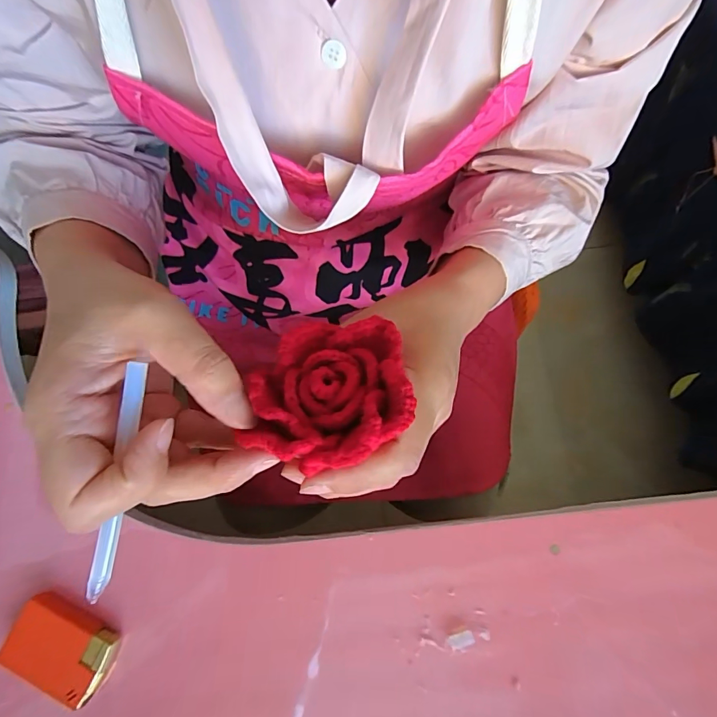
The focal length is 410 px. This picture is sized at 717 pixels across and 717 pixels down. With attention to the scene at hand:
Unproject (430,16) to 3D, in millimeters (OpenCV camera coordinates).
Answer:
(29, -138, 165)

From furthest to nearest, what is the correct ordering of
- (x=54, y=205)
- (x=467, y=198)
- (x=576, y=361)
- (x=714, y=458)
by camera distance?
(x=576, y=361) > (x=714, y=458) > (x=467, y=198) > (x=54, y=205)

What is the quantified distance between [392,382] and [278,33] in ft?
0.546

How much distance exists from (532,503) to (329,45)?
1.101 metres

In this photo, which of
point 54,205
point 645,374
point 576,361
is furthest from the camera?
point 576,361

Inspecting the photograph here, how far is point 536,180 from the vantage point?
0.965ft

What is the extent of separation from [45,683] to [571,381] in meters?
1.108

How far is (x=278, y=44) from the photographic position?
189 mm

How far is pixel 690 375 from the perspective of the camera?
0.810m

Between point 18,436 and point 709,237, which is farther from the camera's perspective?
point 709,237

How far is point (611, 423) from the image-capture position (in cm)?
95.7

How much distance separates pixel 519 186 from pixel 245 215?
22.0 centimetres

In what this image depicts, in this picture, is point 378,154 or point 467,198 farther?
point 467,198

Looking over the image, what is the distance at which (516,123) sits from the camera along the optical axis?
0.866 feet

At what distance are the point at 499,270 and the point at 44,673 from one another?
14.01 inches

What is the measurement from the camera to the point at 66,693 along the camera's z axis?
0.225 meters

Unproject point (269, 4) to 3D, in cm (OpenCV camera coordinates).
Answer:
(-3.9, -15.3, 17.6)

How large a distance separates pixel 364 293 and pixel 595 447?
2.783 feet

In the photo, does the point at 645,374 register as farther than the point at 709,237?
Yes

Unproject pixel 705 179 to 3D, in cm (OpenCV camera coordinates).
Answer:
(63.1, -32.6, 74.1)

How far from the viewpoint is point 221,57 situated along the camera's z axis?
16.0cm

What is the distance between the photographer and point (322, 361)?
0.627ft

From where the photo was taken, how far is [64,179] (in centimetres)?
24.3
